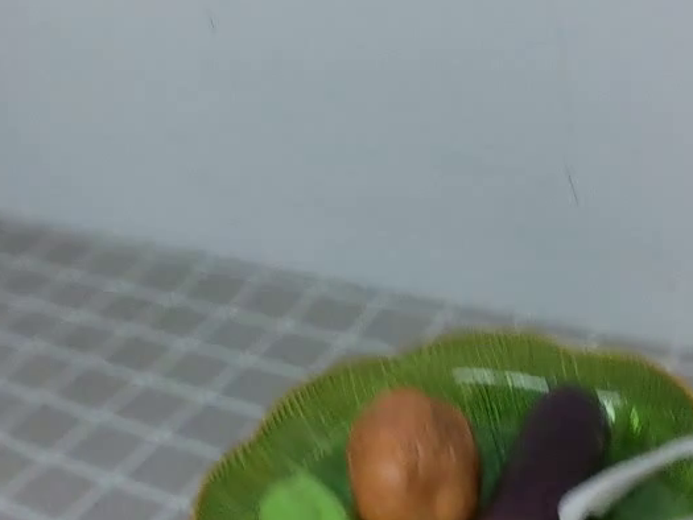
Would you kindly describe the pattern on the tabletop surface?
The surface is grey with a grid of lighter lines forming checks.
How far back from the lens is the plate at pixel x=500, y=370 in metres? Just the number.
0.546
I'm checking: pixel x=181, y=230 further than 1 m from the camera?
no
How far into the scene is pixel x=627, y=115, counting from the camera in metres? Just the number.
0.567
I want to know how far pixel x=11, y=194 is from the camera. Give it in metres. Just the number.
0.797
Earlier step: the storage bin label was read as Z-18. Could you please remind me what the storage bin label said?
Z-18
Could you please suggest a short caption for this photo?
Produce-like items in a green dish on a checked surface
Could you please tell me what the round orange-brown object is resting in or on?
The round orange-brown object is resting in a green dish with a wavy edge.
